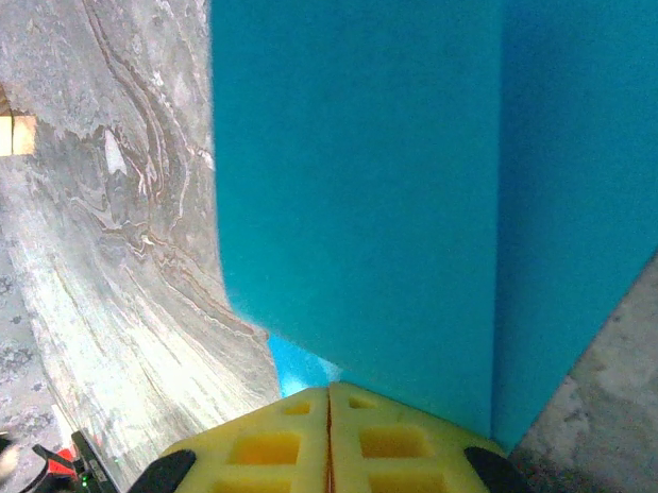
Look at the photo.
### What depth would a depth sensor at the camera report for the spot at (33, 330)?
608 mm.

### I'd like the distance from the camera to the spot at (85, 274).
255 mm.

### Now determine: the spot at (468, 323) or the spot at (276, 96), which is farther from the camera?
The spot at (276, 96).

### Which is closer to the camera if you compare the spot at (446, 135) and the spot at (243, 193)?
The spot at (446, 135).

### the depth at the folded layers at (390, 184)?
65 mm.

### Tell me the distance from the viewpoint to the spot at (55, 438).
672 mm.

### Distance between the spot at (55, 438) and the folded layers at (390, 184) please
827 mm.

